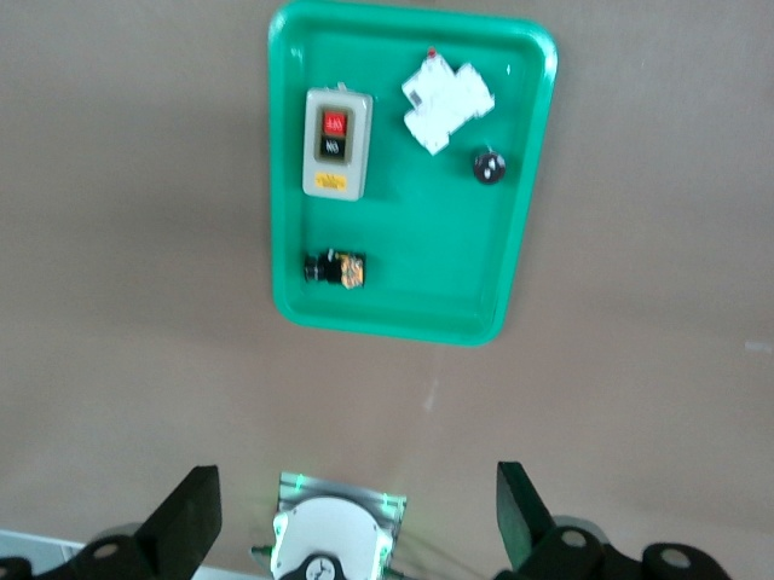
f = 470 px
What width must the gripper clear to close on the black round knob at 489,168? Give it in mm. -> 29 mm
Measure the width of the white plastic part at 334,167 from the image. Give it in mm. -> 61 mm
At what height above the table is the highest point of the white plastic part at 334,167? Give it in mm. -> 53 mm
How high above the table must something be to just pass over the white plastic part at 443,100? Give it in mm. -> 36 mm
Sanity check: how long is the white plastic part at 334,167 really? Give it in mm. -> 104 mm
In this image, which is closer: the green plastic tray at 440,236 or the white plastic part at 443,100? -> the white plastic part
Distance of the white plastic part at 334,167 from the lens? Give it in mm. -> 445 mm
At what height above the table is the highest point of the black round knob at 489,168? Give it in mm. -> 51 mm
